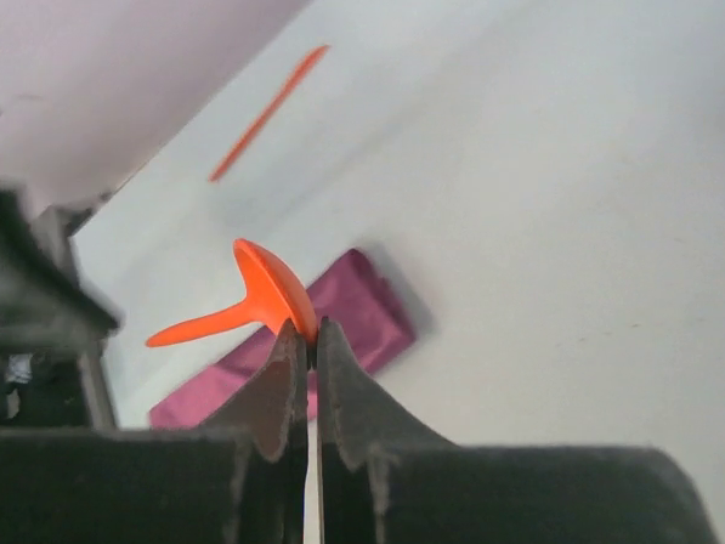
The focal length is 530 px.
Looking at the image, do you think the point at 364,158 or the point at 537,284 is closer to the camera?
the point at 537,284

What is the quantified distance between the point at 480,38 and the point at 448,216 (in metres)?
0.164

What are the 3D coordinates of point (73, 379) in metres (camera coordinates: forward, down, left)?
(0.537, 0.116, 0.311)

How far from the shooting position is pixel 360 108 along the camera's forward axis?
0.489 meters

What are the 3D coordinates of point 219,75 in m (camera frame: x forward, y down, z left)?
(0.688, -0.264, 0.193)

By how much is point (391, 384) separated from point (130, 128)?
517mm

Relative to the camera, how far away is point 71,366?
1.792 ft

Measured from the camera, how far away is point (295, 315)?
0.439 ft

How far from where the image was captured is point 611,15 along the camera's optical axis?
40.7 cm

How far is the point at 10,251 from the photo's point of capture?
0.295 meters

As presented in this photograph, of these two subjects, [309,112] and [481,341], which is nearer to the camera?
[481,341]

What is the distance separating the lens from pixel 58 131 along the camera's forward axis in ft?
2.070

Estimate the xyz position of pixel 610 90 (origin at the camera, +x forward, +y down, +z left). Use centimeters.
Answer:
(38.9, -13.0, -17.7)

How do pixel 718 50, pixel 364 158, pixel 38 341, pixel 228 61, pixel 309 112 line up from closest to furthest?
pixel 38 341
pixel 718 50
pixel 364 158
pixel 309 112
pixel 228 61

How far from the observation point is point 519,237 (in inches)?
15.14

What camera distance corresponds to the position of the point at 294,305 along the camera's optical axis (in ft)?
0.444

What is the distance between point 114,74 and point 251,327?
0.388 meters

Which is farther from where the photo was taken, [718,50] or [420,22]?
[420,22]

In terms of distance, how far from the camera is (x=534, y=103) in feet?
1.352

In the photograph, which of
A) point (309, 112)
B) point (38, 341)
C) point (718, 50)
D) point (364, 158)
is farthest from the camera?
point (309, 112)

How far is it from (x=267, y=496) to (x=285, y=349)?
0.232ft

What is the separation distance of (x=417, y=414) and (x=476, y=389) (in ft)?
0.151

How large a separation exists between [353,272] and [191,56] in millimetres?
418
